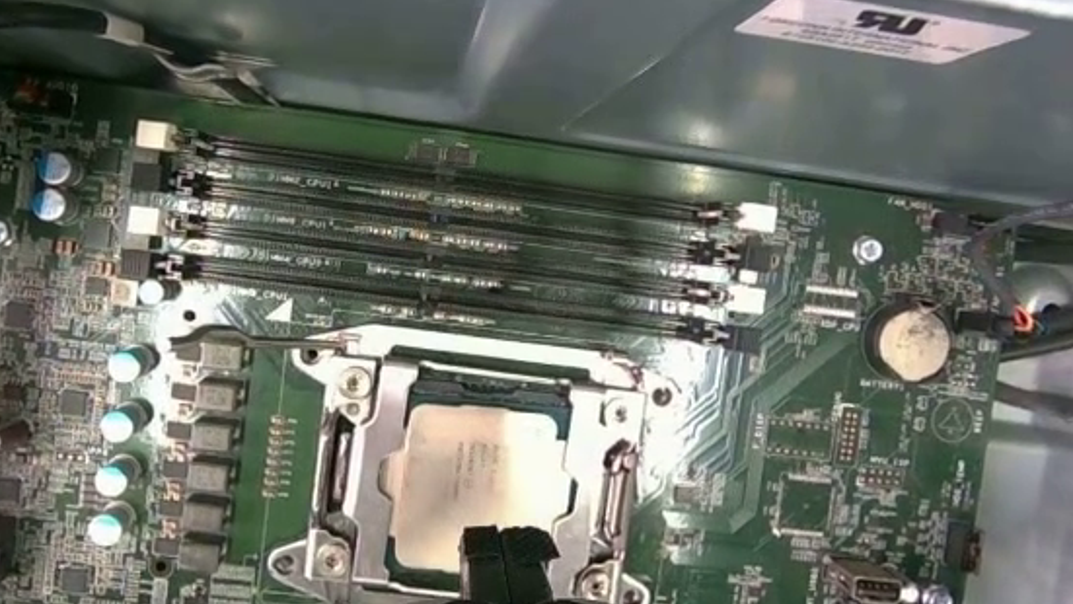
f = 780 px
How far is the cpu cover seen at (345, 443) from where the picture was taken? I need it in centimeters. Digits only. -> 19.8
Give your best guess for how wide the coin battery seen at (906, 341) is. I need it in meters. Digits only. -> 0.023
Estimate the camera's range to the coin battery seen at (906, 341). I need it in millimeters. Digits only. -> 206
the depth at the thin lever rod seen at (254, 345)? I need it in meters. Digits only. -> 0.200
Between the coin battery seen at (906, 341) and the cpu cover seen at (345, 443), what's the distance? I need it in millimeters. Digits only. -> 152
